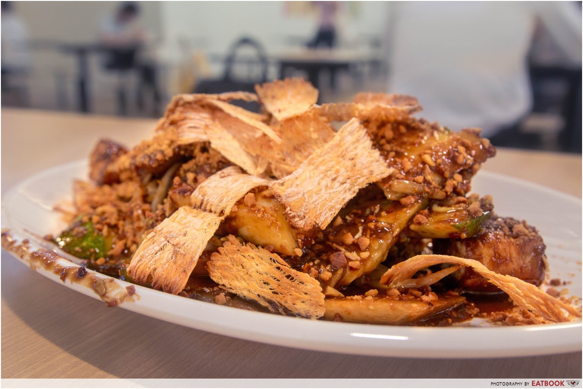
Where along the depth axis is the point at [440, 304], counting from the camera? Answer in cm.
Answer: approximately 24 centimetres
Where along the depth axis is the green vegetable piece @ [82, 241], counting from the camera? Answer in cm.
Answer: approximately 29 centimetres
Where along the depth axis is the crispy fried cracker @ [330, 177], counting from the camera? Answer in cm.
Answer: approximately 25 centimetres
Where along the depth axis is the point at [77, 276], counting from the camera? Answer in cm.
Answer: approximately 23 centimetres
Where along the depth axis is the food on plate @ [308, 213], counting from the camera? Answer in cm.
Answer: approximately 23 centimetres
